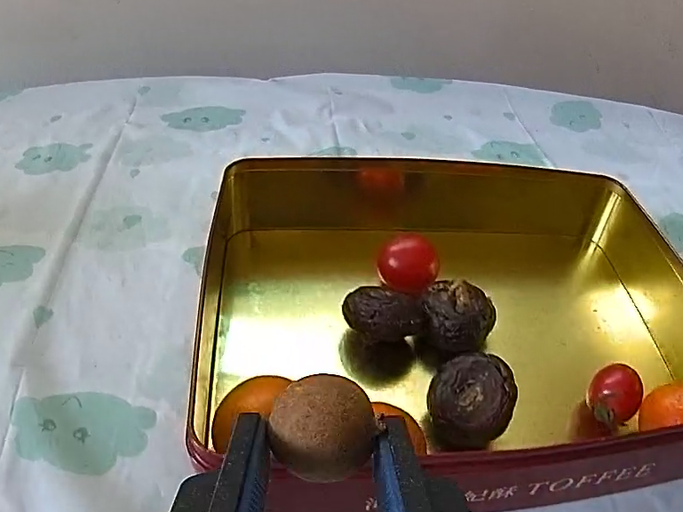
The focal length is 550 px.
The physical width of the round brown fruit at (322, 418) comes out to 2.3 cm.
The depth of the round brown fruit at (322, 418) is 11.1 cm.
